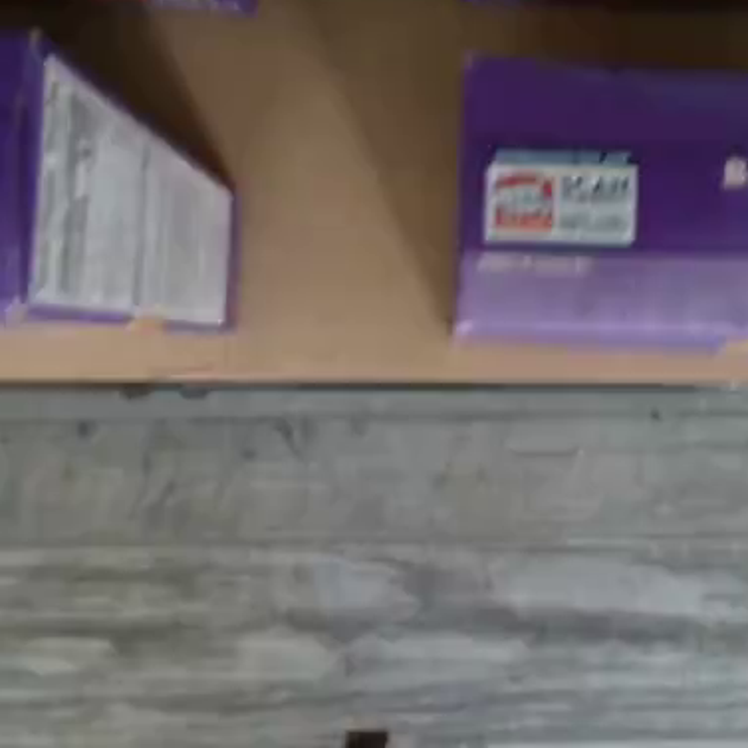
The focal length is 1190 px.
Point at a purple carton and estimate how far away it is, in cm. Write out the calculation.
Pixel: (6, 197)
Opposite edges: (30, 318), (37, 34)
Size in the image = √((37 - 30)² + (318 - 34)²) = 284 px
True size ≈ 4.7 cm
Depth = focal length · true size / size in the image = 1190 · 4.7 / 284 = 19.7 cm
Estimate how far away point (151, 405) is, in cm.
46.2
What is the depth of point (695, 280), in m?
0.200
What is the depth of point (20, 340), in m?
0.394
